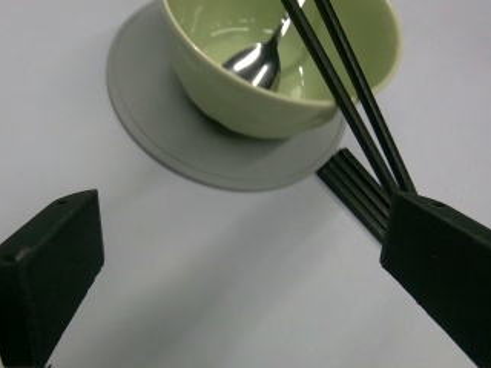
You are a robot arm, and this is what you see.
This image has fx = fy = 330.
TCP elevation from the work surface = 6.5 centimeters
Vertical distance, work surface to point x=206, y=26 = 2.4 centimeters
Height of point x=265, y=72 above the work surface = 3.6 centimeters
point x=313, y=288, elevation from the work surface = 0.0 centimeters
